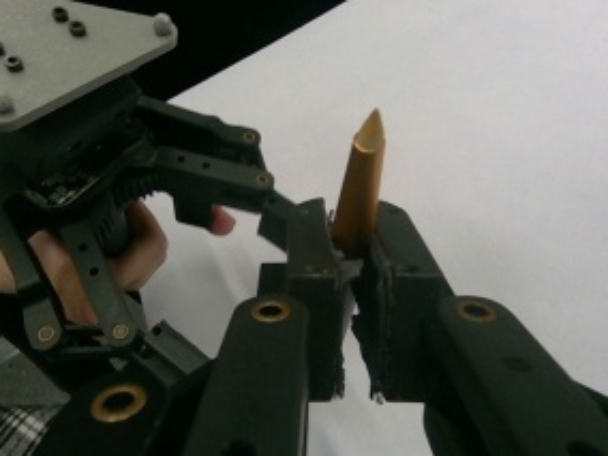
I need the actual distance from the spot at pixel [360, 180] to the surface at [202, 245], not the on-screen one. 26.9 centimeters.
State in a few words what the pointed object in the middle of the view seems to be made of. Gold-coloured metal or plastic
From the camera's viewpoint, is the spot at pixel [360, 180] closer in than the surface at [120, 103]? Yes or no? Yes.
Which sits in front relative to the camera, the surface at [11, 446] or the surface at [253, 345]? The surface at [253, 345].
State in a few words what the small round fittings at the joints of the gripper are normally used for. Holding the linkages together
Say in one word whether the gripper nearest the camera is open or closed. Closed
Who is nearer to the camera, the surface at [268, 165] or the surface at [238, 202]? The surface at [238, 202].
